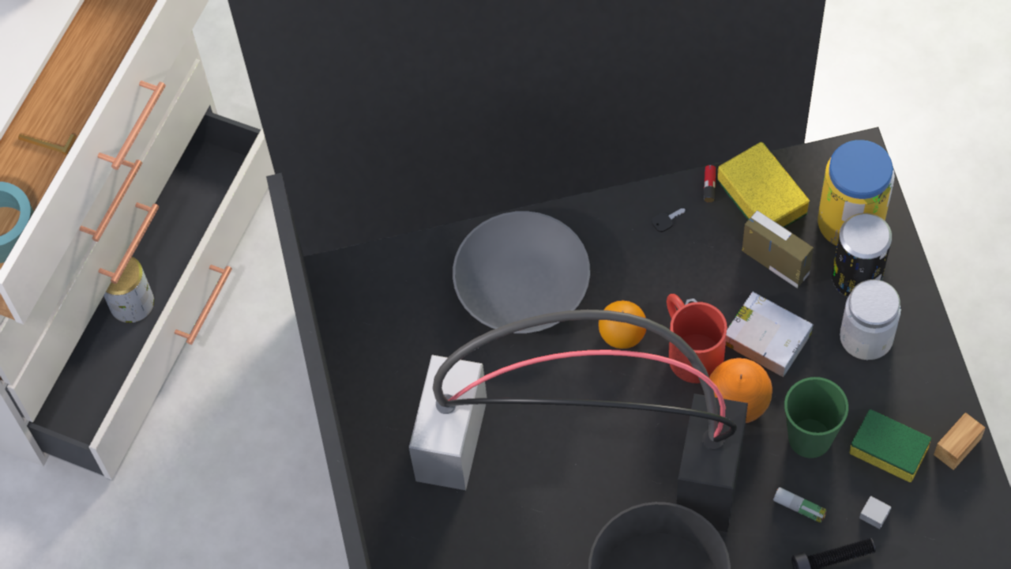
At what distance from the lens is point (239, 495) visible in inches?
138.58

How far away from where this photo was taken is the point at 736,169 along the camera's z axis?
2.957 m

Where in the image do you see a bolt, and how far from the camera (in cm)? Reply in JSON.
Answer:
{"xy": [833, 555], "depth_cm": 271.9}

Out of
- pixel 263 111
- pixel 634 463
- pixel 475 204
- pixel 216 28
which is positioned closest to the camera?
pixel 634 463

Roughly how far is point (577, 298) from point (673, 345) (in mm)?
156

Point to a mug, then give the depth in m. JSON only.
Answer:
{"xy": [698, 334], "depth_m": 2.885}

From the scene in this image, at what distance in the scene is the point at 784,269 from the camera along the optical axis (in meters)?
2.898

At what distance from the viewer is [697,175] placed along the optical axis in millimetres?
2998

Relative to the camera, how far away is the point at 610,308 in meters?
2.855

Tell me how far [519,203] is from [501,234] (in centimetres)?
56.9

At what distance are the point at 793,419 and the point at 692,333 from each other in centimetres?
18.1

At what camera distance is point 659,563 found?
2744 millimetres

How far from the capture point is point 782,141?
3.534 meters

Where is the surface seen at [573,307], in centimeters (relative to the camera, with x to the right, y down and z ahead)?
(8.9, 2.9, 287.3)

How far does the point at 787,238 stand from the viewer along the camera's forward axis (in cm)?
286.4

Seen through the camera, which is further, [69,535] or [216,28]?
[216,28]

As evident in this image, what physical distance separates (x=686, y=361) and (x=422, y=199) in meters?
0.756

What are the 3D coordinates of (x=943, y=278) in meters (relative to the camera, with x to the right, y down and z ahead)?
(0.721, -0.010, 3.641)

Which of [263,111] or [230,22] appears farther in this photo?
[230,22]
